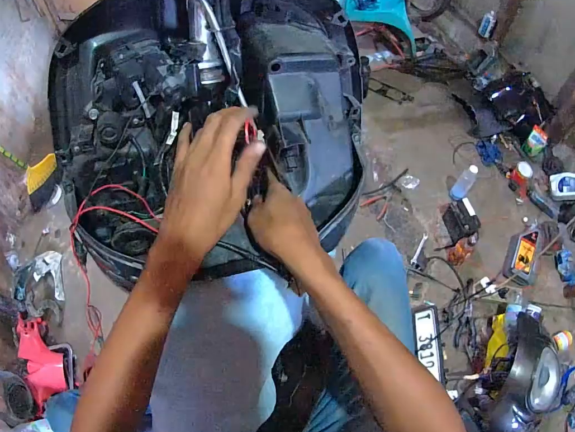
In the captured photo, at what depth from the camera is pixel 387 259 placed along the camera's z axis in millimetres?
524

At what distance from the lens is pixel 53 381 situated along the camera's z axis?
2.579 ft

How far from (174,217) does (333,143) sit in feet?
0.738

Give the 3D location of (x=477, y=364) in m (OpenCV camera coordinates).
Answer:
(0.577, 0.454, 0.863)

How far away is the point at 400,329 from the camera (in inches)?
19.36

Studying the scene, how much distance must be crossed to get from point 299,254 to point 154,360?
188 mm

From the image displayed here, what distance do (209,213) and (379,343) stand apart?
0.684 ft

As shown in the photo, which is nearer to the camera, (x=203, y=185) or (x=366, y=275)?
(x=203, y=185)

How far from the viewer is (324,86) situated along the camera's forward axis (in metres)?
0.412

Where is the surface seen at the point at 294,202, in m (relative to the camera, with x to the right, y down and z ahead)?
(0.008, -0.015, 0.395)

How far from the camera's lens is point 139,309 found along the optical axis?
0.299 meters

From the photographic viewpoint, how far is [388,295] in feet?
1.622

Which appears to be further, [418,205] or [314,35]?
[418,205]

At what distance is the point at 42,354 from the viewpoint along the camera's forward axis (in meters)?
0.828

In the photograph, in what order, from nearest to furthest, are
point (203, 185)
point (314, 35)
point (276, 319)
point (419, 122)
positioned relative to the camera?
1. point (203, 185)
2. point (314, 35)
3. point (276, 319)
4. point (419, 122)

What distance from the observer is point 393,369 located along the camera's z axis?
298 millimetres

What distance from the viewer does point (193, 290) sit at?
445 millimetres

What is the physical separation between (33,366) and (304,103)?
3.547ft

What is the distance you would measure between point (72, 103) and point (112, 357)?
28.9cm

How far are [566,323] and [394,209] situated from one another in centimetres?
80.8

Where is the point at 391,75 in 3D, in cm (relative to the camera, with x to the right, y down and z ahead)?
(49.3, -66.7, 148.8)

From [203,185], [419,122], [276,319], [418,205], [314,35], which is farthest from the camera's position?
[419,122]
